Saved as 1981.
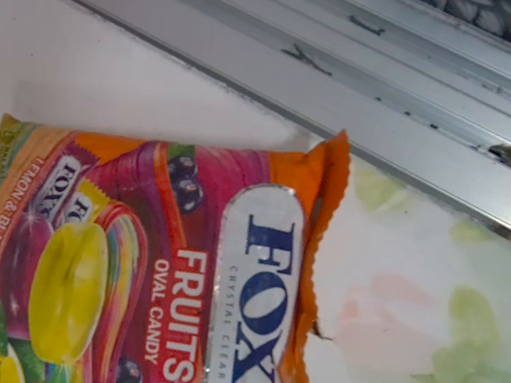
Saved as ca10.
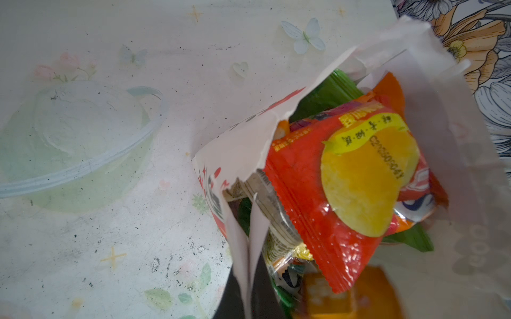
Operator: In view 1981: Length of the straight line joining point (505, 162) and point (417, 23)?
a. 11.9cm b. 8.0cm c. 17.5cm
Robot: b
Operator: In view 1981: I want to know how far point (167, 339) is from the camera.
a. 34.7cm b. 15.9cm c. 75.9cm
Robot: b
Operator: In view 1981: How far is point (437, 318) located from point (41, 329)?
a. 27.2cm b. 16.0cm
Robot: b
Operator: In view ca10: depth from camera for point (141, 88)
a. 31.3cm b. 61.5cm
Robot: a
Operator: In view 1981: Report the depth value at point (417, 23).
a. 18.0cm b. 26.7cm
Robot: b
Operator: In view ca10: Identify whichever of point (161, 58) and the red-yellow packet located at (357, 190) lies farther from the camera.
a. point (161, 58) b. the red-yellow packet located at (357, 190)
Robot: a
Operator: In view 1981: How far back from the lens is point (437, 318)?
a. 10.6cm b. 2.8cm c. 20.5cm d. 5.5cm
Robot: c
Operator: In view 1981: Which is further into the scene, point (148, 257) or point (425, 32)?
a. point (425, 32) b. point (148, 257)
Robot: a
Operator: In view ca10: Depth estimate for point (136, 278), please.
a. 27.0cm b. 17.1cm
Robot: a
